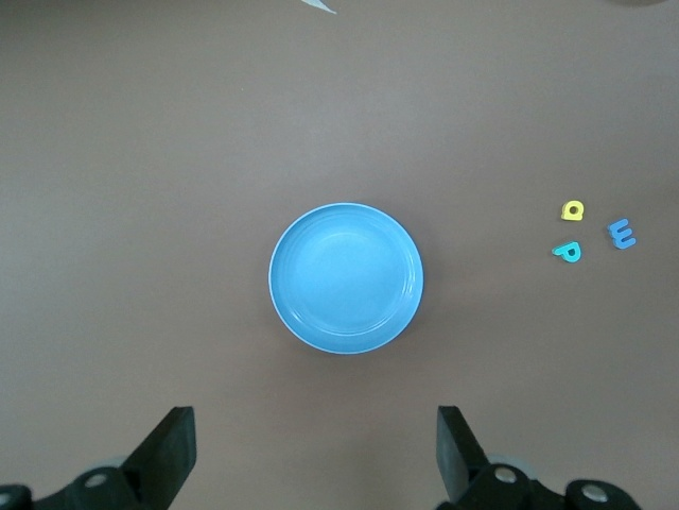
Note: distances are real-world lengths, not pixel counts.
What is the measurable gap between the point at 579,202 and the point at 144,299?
0.592 metres

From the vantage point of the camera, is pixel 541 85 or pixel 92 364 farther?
pixel 92 364

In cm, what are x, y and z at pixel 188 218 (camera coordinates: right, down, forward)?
(-20.5, -5.5, 54.5)

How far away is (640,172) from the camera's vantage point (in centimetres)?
51.7

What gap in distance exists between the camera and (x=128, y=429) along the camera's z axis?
596mm

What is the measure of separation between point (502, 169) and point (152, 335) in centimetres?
52.2

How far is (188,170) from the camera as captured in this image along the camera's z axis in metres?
0.536

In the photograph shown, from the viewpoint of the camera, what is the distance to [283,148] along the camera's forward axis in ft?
1.730

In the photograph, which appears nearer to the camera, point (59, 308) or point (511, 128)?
point (511, 128)

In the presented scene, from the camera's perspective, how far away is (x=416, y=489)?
59.4 centimetres

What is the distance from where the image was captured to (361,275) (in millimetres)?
544

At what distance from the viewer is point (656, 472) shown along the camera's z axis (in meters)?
0.578

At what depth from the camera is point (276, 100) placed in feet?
1.700

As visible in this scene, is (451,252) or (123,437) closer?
(451,252)

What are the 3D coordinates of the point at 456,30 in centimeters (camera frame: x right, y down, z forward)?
(13.9, -28.0, 49.8)

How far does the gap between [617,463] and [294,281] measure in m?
0.525

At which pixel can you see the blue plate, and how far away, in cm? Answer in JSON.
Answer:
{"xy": [346, 279], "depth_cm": 54.6}

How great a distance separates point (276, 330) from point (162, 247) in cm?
19.0
